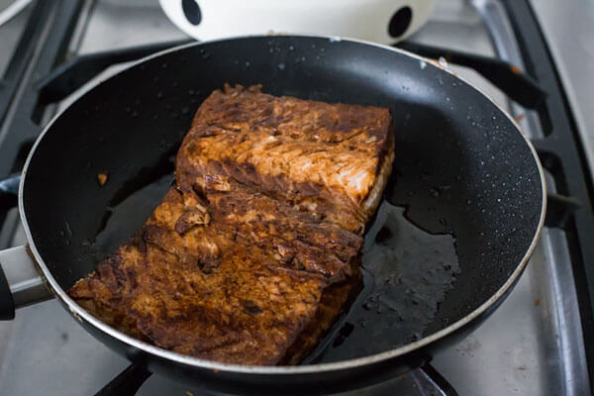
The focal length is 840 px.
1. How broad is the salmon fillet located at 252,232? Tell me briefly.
Around 10.7 cm, I'd say.
